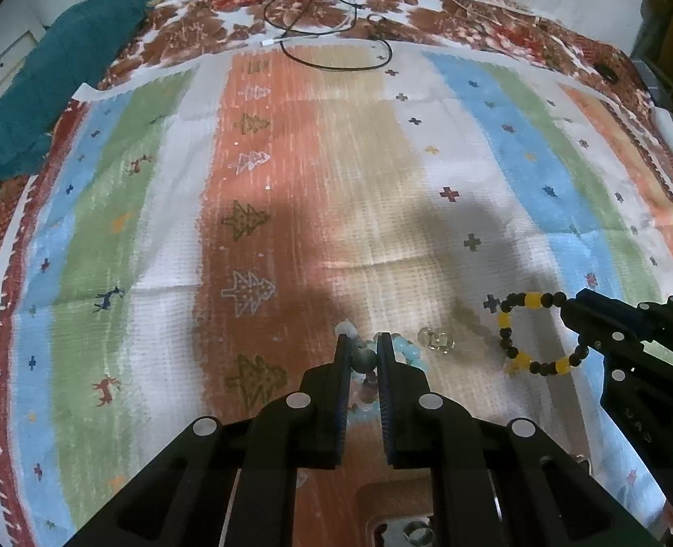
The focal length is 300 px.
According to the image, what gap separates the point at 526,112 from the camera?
1.164ft

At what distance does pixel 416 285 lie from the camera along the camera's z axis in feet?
0.753

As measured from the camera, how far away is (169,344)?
0.649 feet

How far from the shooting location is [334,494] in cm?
15.9

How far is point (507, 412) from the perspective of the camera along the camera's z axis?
0.186m

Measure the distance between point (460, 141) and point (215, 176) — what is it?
0.267 meters

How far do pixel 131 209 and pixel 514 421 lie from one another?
13.21 inches

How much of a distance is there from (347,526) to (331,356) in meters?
0.124

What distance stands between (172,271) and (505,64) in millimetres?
669

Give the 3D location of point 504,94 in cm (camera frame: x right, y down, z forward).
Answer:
(26.6, -29.3, 37.1)

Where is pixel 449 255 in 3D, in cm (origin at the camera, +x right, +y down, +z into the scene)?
(9.5, -1.5, 24.0)

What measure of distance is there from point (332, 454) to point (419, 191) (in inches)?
9.83

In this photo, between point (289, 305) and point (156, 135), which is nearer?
point (289, 305)

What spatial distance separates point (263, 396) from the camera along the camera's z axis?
0.187 meters

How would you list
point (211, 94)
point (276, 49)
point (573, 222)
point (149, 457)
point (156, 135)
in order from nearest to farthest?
point (149, 457) → point (573, 222) → point (156, 135) → point (211, 94) → point (276, 49)

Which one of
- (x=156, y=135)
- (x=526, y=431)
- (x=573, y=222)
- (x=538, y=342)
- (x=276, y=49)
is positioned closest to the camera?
(x=526, y=431)

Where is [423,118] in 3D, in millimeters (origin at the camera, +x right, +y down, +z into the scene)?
(102, -187, 318)

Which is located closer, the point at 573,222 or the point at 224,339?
the point at 224,339

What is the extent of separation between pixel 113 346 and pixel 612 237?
0.543 metres

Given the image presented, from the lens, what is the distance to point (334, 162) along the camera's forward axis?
280mm

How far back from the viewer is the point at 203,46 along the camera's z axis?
40.7cm

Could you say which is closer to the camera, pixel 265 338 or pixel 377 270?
pixel 265 338

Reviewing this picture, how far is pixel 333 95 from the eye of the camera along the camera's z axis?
32.8 cm
